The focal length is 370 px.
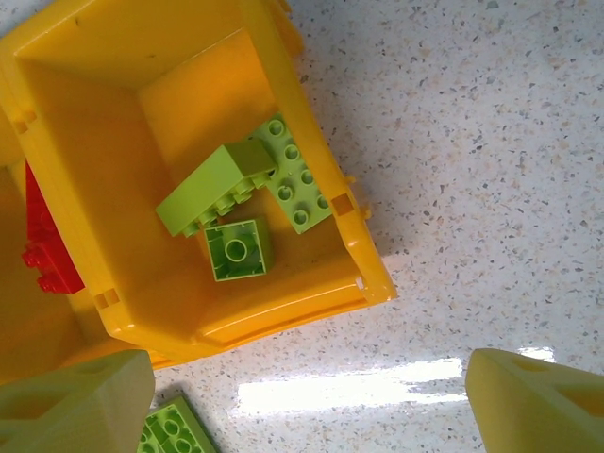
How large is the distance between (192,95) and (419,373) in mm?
217

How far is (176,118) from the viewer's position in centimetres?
22.8

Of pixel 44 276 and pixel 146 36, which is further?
pixel 44 276

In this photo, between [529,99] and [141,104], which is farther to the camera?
[141,104]

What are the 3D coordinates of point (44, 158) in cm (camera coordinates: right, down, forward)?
(-11.6, -3.3, 16.5)

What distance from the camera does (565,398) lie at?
0.065 m

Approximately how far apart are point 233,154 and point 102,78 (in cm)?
9.1

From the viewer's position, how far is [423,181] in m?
0.204

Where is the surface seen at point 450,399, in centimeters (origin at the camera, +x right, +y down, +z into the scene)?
(8.9, 10.2, 22.1)

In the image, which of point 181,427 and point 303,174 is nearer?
point 303,174

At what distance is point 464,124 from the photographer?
19.4cm

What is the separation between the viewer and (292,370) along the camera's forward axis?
0.243 metres

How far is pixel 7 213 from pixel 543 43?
0.339 m

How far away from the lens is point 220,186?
18.2cm

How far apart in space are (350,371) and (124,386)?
177 millimetres

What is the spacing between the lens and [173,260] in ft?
0.692

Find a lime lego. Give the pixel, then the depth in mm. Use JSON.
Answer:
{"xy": [174, 429], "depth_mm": 265}

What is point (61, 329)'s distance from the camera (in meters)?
0.264
